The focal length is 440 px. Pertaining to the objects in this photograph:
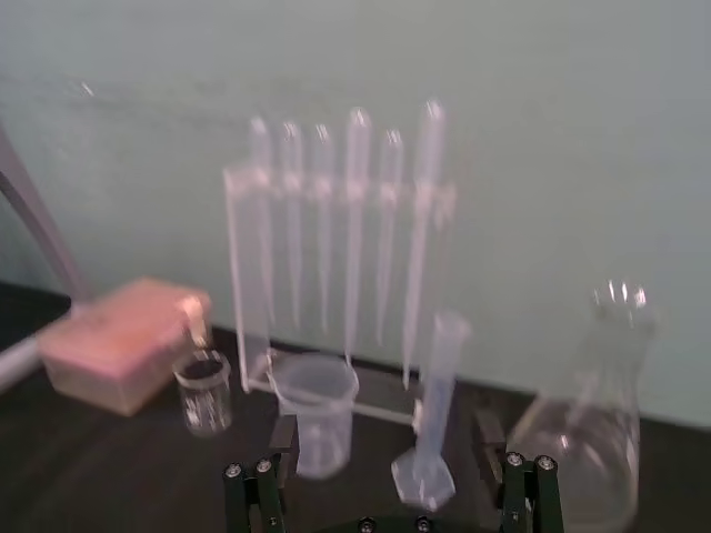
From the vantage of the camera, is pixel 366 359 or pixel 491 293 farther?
pixel 491 293

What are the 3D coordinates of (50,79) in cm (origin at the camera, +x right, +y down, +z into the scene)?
(-49.8, -31.3, 69.7)

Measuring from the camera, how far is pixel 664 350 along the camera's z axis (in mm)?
604

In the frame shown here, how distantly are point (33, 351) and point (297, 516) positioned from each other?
0.938 feet

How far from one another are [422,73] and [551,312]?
0.37 metres

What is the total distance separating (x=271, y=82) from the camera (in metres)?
0.60

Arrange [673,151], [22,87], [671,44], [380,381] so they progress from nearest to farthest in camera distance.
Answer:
[380,381] < [671,44] < [673,151] < [22,87]

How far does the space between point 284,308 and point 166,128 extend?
342mm

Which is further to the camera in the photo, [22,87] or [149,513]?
[22,87]

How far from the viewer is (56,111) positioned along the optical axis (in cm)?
71.9

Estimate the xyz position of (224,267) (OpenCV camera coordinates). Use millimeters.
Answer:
(-232, -11, 753)

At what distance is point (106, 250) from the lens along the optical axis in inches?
32.06

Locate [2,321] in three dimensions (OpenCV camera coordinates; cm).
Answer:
(-37.3, 5.0, 45.3)

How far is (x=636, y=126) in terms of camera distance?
49.7cm

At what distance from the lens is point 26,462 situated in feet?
1.00

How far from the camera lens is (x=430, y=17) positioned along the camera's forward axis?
50.9 cm

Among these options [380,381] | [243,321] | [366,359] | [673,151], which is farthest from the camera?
[673,151]

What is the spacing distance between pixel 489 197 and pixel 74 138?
68.0cm

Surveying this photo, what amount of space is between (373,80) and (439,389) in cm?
43.2

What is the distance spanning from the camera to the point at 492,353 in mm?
681

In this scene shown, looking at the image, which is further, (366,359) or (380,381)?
(366,359)

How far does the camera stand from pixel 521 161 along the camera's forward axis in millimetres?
548

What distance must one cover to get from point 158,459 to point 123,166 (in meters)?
0.57
